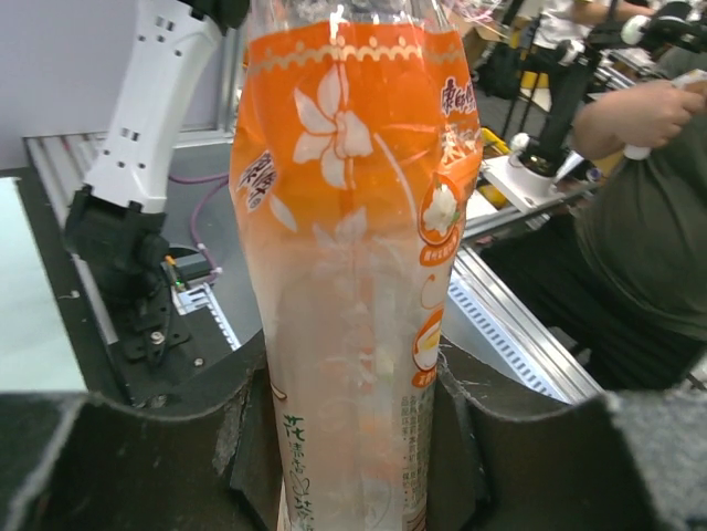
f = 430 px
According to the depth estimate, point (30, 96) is 59.3 cm from the camera.
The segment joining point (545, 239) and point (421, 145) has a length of 93.4 cm.
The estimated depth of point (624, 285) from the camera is 79.0 cm.
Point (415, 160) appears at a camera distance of 7.5 cm.
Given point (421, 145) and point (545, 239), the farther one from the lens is point (545, 239).
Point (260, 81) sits 7.4 cm from the camera.
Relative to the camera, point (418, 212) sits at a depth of 7.7 cm.
